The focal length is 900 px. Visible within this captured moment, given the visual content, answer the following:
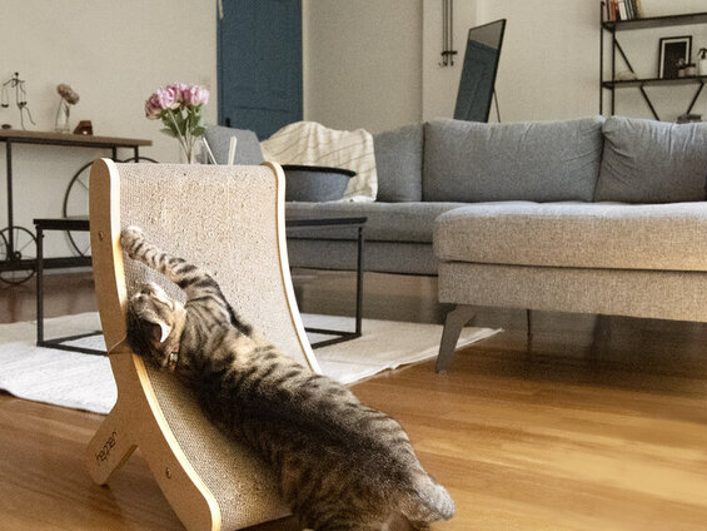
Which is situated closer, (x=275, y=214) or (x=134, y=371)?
(x=134, y=371)

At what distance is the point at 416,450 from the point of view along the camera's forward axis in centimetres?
178

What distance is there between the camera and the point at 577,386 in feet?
7.72

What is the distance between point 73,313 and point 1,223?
6.20 ft

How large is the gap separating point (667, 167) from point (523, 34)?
3.36 metres

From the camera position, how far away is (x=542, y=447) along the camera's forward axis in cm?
180

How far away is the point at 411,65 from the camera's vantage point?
7388mm

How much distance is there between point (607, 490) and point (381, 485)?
0.54 meters

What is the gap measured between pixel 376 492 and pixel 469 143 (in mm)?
3211

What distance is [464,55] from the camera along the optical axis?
6.80 meters

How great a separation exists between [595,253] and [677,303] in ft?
0.72

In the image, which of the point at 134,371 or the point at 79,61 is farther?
the point at 79,61

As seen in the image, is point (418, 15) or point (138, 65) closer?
point (138, 65)

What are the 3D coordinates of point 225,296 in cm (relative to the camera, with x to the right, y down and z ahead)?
(-22, 5, 156)

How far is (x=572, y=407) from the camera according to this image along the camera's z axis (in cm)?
213

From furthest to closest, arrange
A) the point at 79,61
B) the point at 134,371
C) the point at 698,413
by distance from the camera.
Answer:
the point at 79,61 > the point at 698,413 > the point at 134,371

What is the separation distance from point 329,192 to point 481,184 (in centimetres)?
75

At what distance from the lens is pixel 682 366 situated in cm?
261

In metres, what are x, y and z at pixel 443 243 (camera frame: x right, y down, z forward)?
(0.25, -0.06, 2.48)

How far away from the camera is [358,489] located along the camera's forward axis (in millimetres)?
1224

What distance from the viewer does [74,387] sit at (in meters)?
2.25

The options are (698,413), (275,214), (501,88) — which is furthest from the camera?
(501,88)

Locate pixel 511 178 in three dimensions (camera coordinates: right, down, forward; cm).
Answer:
(71, -39, 411)
